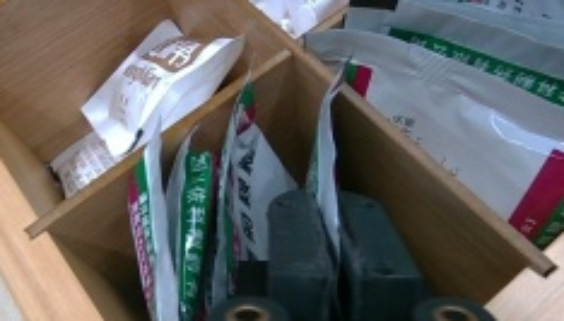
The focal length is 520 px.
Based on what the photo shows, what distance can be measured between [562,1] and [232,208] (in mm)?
94

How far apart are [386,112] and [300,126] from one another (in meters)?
0.02

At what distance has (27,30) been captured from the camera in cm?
15.3

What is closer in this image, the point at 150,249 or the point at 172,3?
the point at 150,249

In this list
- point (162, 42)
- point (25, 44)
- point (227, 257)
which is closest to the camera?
point (227, 257)

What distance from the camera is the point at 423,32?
119mm

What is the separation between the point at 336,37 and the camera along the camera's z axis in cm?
12.2

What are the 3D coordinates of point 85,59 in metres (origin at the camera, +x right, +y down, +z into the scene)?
(-0.064, -0.033, 0.173)

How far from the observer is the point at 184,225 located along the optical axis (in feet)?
0.32

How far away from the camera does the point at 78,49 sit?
169mm

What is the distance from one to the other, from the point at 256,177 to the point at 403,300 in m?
0.06

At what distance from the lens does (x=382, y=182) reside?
12.1 cm

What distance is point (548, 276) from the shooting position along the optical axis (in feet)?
0.30

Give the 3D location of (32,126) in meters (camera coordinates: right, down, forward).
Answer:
(-0.084, -0.011, 0.176)

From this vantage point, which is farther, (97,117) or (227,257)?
(97,117)

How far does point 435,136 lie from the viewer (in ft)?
0.41

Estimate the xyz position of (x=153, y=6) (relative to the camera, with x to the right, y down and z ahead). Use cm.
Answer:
(-4.3, -5.1, 17.6)

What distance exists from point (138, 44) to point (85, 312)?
0.11 meters

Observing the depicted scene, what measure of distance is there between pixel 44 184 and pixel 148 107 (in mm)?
44

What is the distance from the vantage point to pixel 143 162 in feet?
0.35

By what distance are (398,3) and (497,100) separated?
30mm

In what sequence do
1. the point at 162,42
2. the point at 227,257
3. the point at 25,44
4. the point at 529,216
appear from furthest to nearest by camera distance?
the point at 162,42
the point at 25,44
the point at 529,216
the point at 227,257
